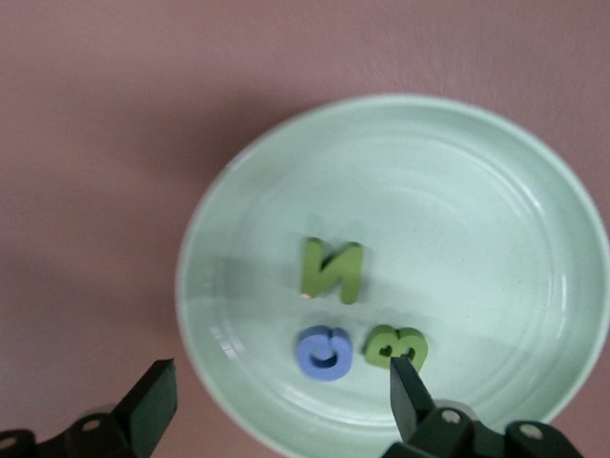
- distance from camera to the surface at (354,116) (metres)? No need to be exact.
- 0.15 metres.
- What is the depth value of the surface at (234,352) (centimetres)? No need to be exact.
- 20 centimetres.
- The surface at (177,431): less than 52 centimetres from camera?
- Yes.
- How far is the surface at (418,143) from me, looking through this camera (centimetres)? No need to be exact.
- 17 centimetres.
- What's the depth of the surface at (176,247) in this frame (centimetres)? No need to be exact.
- 20 centimetres.
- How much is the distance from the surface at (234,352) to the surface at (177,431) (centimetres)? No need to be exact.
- 9 centimetres.
